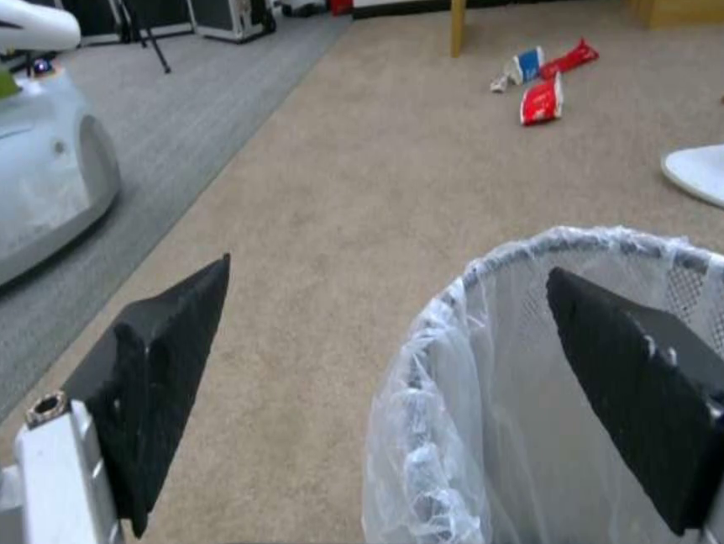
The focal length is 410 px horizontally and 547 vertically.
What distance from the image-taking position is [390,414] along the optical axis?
213 millimetres

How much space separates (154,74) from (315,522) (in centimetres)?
196.2

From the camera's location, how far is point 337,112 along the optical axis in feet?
4.20

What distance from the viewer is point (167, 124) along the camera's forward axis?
1.43 meters

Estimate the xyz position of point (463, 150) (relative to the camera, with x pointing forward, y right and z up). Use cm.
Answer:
(99.4, 24.5, 21.8)

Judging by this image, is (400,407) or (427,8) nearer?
(400,407)

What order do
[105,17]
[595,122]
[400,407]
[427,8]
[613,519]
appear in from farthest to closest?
1. [105,17]
2. [427,8]
3. [595,122]
4. [613,519]
5. [400,407]

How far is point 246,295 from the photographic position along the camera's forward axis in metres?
0.73

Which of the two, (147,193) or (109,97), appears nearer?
(147,193)

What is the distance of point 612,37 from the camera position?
1.40 metres

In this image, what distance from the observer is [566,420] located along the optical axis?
1.027ft

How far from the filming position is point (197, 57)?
2.05 m

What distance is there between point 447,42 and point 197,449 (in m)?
1.50

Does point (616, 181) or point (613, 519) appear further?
point (616, 181)

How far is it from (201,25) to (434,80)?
5.108 ft

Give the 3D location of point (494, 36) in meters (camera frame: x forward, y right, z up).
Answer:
(1.598, 0.514, 0.683)

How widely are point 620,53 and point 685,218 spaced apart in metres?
0.77

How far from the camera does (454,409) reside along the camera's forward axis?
25.0 centimetres

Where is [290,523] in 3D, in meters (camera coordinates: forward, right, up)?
(0.448, -0.079, -0.209)

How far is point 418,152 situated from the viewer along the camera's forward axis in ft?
3.34

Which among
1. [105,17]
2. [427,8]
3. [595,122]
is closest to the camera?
[595,122]

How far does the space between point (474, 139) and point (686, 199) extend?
445 mm

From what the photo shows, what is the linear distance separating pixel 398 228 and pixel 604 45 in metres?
1.04
